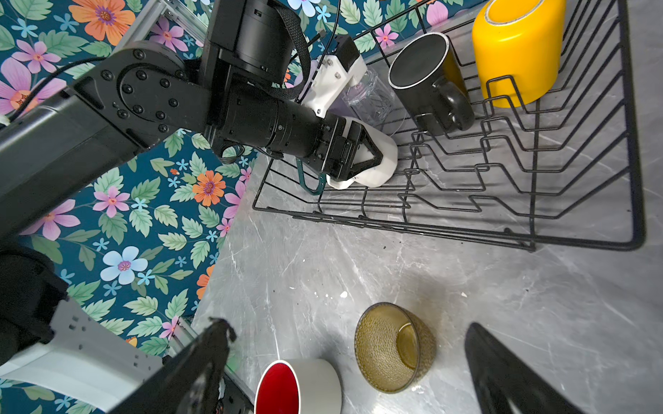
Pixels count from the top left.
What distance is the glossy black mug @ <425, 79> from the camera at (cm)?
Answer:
26.8 centimeters.
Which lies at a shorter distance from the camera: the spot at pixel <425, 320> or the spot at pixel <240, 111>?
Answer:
The spot at pixel <240, 111>.
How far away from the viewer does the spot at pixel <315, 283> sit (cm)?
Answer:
43.2 centimeters.
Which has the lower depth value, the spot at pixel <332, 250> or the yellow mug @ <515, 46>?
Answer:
The yellow mug @ <515, 46>.
